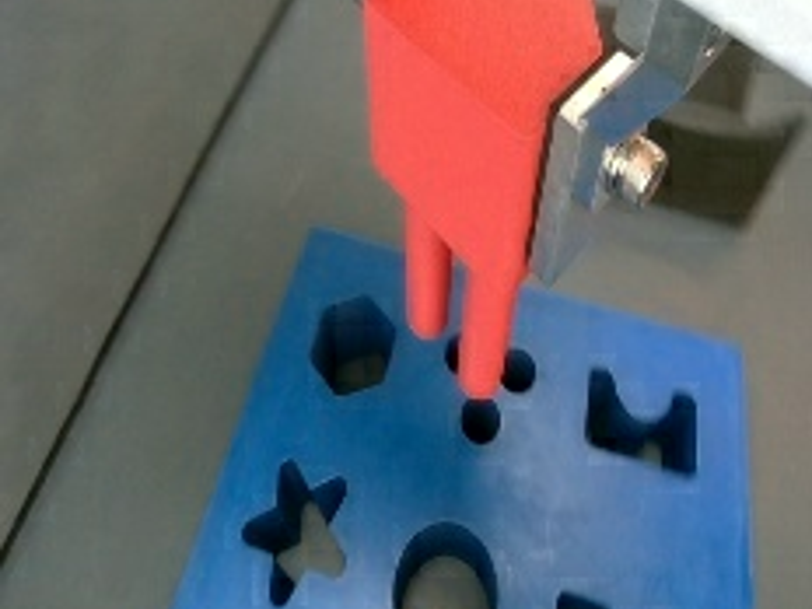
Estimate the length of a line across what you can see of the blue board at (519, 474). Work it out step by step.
Actual span ≈ 23.6 cm
Endpoints: (222, 474), (747, 474)
Span in pixels = 747 - 222 = 525 px
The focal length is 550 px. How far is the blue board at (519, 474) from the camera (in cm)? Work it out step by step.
Depth = focal length * actual span / span in pixels = 550 * 23.6 / 525 = 24.7 cm
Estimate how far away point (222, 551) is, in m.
0.231
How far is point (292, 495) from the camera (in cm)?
26.5
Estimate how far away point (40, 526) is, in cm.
28.4
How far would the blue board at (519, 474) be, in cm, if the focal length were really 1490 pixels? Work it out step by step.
Depth = focal length * actual span / span in pixels = 1490 * 23.6 / 525 = 67.0 cm
